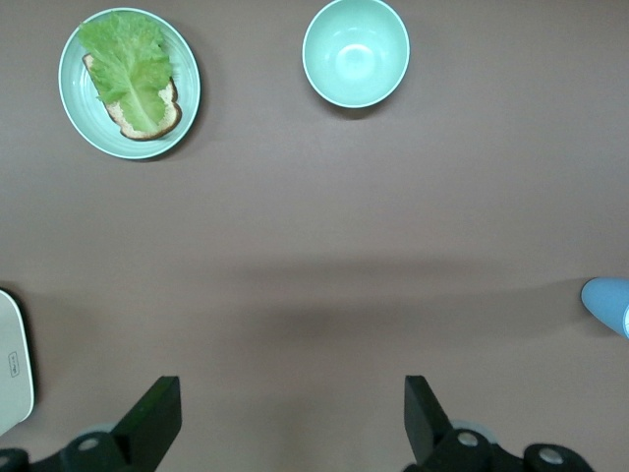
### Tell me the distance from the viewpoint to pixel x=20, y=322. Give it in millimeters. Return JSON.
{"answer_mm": 597}

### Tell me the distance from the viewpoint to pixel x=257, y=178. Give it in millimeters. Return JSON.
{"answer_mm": 562}

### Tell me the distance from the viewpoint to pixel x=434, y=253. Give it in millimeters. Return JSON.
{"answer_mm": 569}

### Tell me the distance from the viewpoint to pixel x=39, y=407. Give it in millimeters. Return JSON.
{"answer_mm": 639}

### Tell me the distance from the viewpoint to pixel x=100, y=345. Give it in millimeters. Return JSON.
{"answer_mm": 616}

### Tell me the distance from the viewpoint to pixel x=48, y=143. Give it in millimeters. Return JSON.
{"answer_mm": 567}

